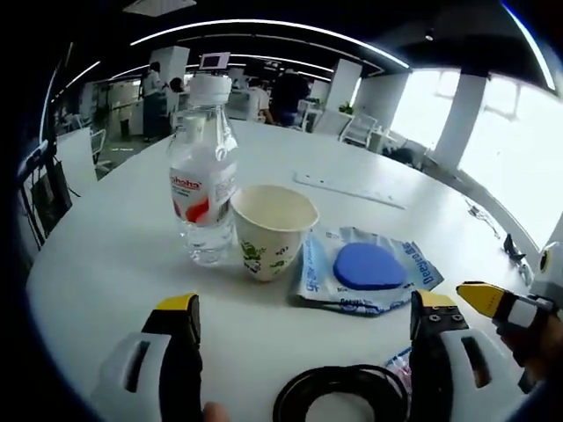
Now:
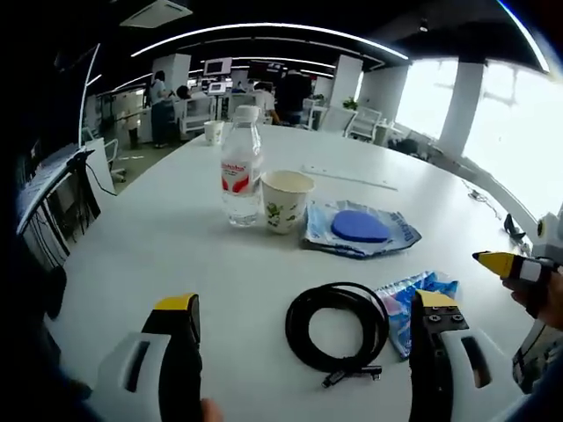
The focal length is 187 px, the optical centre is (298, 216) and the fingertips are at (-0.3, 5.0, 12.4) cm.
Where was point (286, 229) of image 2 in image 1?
[270, 276]
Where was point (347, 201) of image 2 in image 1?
[352, 229]
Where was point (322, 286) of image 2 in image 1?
[324, 367]
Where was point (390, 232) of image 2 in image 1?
[405, 272]
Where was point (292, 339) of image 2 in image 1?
out of view
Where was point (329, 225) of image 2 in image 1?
[331, 266]
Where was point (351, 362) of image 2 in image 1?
out of view
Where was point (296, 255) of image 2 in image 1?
[285, 315]
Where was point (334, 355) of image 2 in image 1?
out of view
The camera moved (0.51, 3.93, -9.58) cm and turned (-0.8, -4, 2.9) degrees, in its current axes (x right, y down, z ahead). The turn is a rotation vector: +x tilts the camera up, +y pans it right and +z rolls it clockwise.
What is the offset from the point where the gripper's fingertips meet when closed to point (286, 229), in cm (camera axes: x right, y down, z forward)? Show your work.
Match in image 1: (270, 276)
Lens distortion: small
Without the rotation = (270, 276) rotated by (0.8, 4, -2.9) degrees = (286, 274)
Parallax in y = 274 − 229 = 45 px
Pixels from centre = 274 − 216 = 58 px
Depth = (focal length × move down − pixels from centre × move ahead) ÷ parallax = (187 × 3.93 − 58 × (-9.58)) ÷ 45 = (734.91 − (-555.64)) ÷ 45 = 1290.55 ÷ 45 = 28.7 cm
Right of the camera = (x − centre x) × depth ÷ focal length = (286 − 298) × 28.7 ÷ 187 = -1.8 cm
Down from the camera = (y − centre y) × depth ÷ focal length = (229 − 216) × 28.7 ÷ 187 = 2.0 cm
From the fingertips = (right, down, depth) − fingertips = (-1.8, 2.0, 28.7) − (-0.3, 5.0, 12.4) = (-1.5, -3.0, 16.3) cm
Is that point where the fingertips would close? no
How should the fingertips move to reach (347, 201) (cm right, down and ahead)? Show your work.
Match in image 1: (352, 229)
Lens distortion: small
Without the rotation = (352, 229) rotated by (0.8, 4, -2.9) degrees = (367, 224)
Parallax in y = 224 − 201 = 23 px
Pixels from centre = 224 − 216 = 8 px
Depth = (focal length × move down − pixels from centre × move ahead) ÷ parallax = (187 × 3.93 − 8 × (-9.58)) ÷ 23 = (734.91 − (-76.64)) ÷ 23 = 811.55 ÷ 23 = 35.3 cm
Right of the camera ≈ 9.5 cm
Down from the camera ≈ -2.8 cm
From the fingertips = (right, down, depth) − fingertips = (9.5, -2.8, 35.3) − (-0.3, 5.0, 12.4) = (9.8, -7.8, 22.9) cm
Is that point where the fingertips would close? no
